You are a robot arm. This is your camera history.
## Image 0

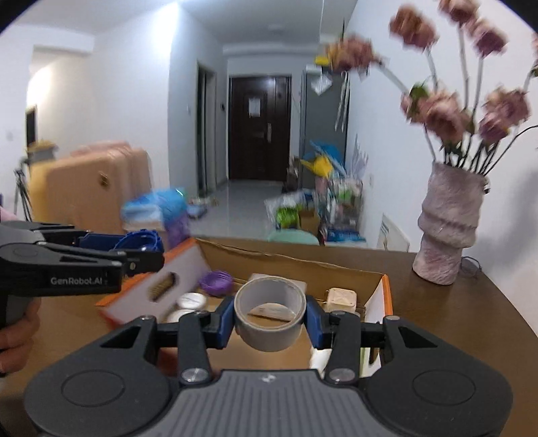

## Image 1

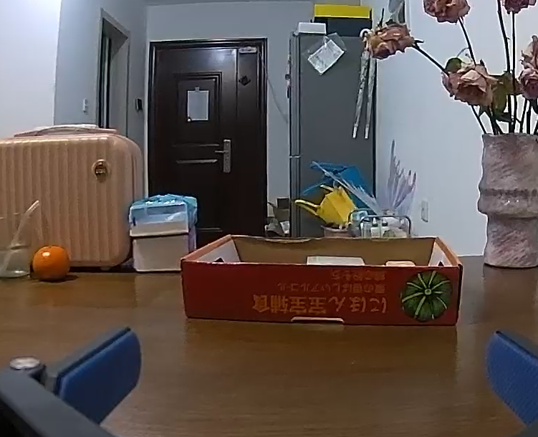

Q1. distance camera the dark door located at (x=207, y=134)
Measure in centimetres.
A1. Maybe 507.1 cm.

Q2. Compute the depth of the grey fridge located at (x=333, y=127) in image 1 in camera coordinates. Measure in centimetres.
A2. Close to 339.3 cm.

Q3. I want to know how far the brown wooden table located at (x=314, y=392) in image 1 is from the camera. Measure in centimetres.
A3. Maybe 41.0 cm.

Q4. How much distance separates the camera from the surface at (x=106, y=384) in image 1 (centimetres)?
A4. Roughly 11.3 cm from the viewpoint.

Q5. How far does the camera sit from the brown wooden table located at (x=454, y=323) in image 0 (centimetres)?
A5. Looks like 32.1 cm.

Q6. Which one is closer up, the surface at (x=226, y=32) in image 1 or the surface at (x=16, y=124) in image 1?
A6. I'd say the surface at (x=16, y=124) in image 1.

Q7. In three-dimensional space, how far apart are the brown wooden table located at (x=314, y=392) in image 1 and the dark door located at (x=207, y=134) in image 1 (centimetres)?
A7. Close to 479.6 cm.

